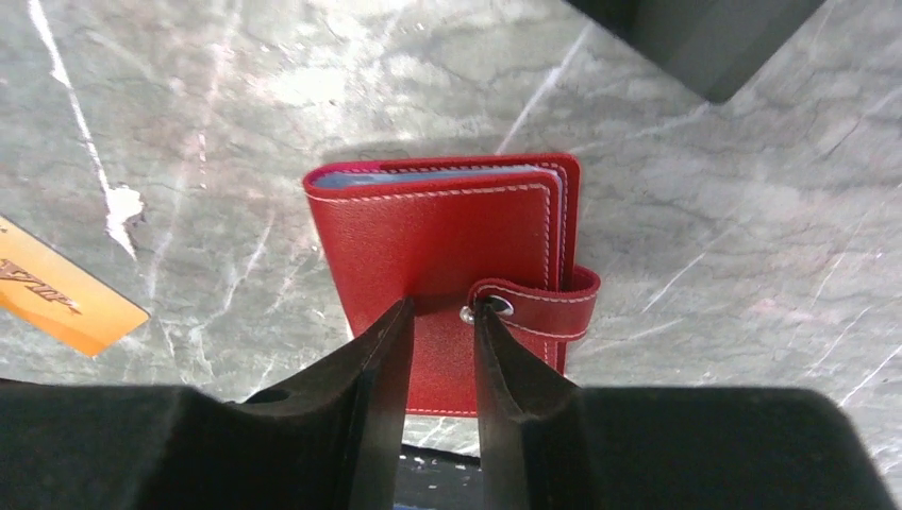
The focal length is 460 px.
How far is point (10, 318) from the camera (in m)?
0.201
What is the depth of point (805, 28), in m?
0.107
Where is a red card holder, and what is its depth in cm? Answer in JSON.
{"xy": [458, 239], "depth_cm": 13.8}
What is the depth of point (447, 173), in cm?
13.2
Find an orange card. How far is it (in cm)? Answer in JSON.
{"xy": [51, 292], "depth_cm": 18.7}
